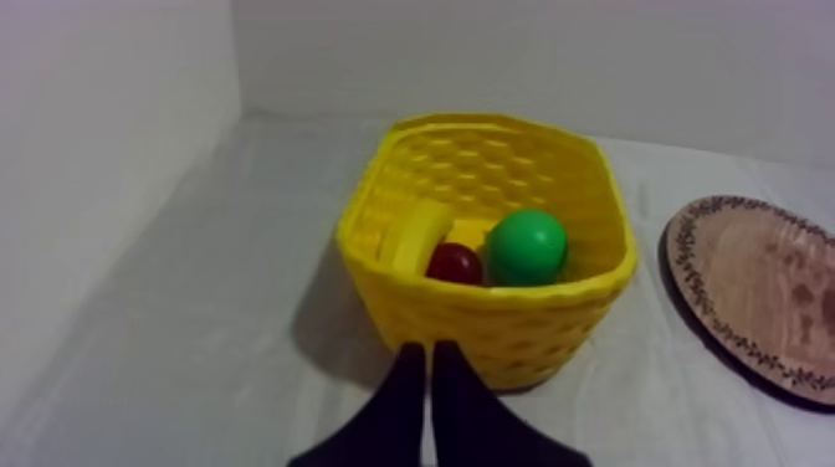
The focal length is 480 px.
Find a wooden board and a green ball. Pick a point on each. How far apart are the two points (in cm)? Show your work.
Wooden board: pixel (746, 258), depth ≈ 42.8 cm
Green ball: pixel (526, 249), depth ≈ 36.5 cm
Difference in the image plane ≈ 27.0 cm
Depth difference = 42.8 - 36.5 = 6.3 cm
Total distance = √(difference in the image plane² + depth difference²) = √(27.0² + 6.3²) = 27.7 cm
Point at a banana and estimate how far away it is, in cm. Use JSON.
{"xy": [419, 229], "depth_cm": 38.3}
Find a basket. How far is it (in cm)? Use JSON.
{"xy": [493, 164], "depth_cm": 44.7}
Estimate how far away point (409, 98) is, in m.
0.681
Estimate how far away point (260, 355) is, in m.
0.351
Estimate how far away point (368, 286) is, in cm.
28.8
